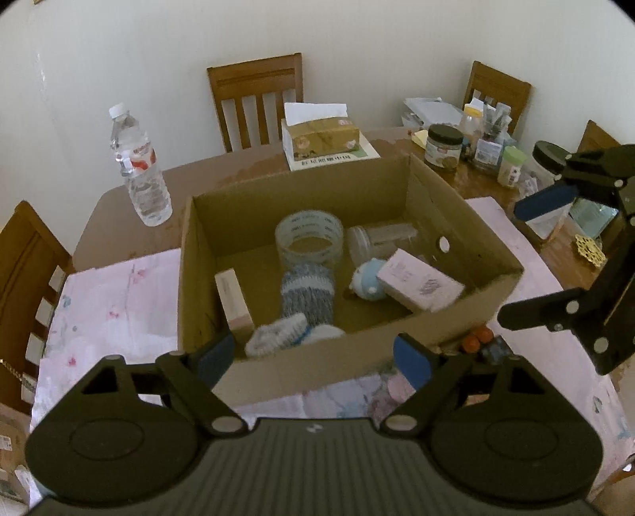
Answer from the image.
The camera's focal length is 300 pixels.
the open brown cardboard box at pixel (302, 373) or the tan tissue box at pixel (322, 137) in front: the open brown cardboard box
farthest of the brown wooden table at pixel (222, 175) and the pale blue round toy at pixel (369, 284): the brown wooden table
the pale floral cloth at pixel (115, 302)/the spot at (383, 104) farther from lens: the spot at (383, 104)
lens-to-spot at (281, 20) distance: 34 in
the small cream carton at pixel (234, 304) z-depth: 11 in
